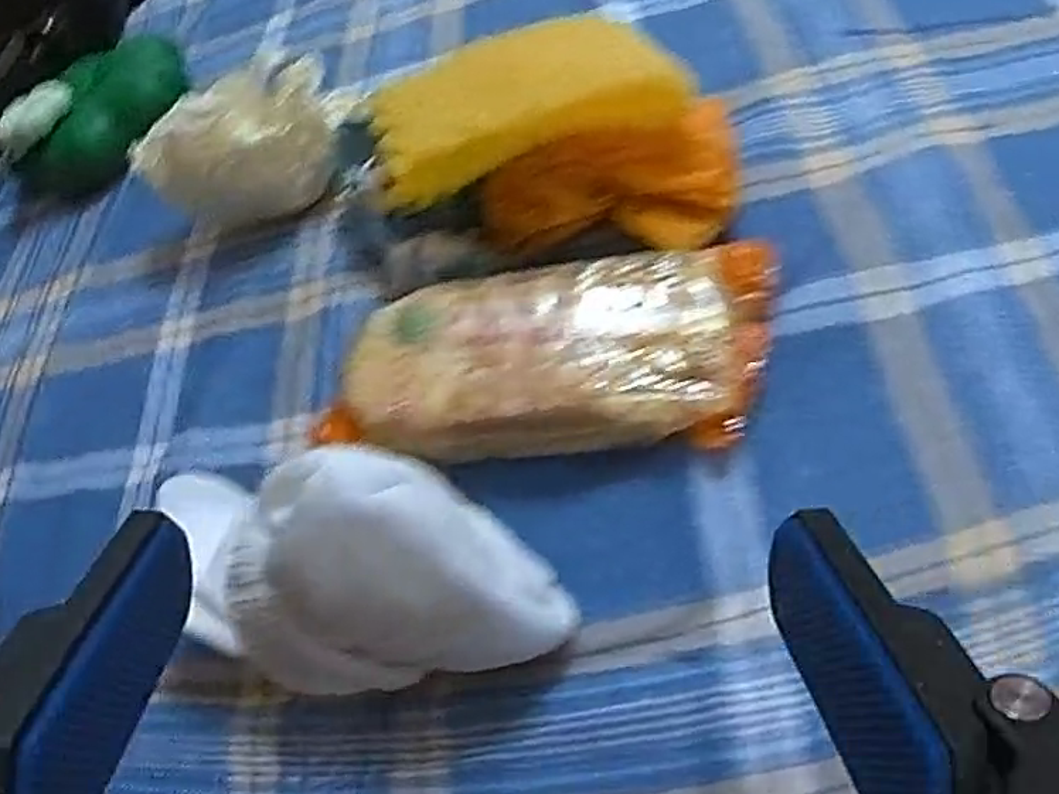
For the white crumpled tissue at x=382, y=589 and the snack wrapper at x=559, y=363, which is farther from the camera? snack wrapper
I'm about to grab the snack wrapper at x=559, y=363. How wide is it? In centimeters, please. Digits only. 4.3
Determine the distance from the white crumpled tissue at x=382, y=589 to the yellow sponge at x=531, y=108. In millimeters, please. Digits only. 121
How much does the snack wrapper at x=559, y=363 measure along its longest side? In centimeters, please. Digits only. 9.7
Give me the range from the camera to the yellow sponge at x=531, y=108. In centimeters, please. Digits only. 20.7
